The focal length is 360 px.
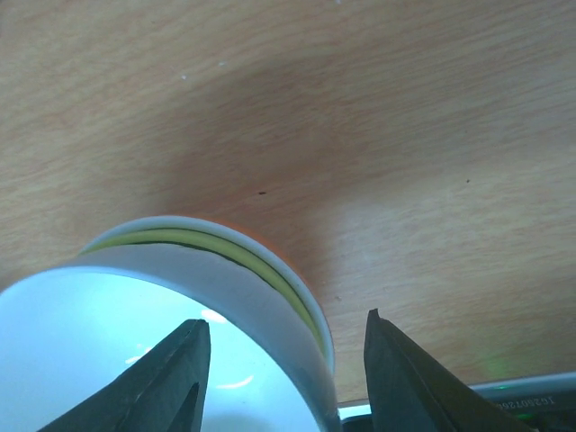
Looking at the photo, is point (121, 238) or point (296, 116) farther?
point (296, 116)

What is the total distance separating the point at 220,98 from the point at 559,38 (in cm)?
14.6

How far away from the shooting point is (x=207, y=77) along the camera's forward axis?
166 mm

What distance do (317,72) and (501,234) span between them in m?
0.115

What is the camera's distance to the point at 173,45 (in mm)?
164

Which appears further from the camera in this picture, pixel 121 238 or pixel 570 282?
pixel 570 282

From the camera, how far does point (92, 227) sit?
0.641 ft

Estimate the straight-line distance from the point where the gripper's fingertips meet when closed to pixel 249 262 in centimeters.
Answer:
2.9

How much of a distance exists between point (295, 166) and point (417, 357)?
0.383 feet

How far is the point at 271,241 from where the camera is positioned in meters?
0.182

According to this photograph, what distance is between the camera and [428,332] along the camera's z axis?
0.186 m

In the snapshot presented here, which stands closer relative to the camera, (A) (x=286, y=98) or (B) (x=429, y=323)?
(A) (x=286, y=98)

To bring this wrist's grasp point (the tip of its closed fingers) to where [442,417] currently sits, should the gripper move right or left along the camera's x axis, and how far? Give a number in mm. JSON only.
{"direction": "right", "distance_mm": 22}

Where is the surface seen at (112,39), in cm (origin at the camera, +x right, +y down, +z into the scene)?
(-8.2, -8.3, 16.7)

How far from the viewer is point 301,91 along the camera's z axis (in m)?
0.162

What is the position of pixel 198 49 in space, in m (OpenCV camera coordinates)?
(-0.040, -0.076, 0.163)

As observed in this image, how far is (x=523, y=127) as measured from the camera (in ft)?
0.503

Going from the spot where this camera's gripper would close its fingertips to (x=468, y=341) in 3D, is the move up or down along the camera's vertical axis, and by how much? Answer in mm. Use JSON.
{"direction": "down", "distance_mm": 33}

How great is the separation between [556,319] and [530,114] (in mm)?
102

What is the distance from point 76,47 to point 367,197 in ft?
0.522

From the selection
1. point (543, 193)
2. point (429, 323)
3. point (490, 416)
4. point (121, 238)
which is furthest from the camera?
point (429, 323)

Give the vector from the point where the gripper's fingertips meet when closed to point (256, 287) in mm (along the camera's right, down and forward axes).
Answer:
(-9, -13, 6)

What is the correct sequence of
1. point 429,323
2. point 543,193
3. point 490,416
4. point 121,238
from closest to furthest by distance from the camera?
point 490,416, point 121,238, point 543,193, point 429,323

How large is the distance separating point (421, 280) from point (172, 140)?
143mm

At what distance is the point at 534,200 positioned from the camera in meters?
0.161

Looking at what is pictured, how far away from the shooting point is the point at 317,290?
0.187 m

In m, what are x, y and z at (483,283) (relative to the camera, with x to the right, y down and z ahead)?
(0.098, 0.035, 0.174)
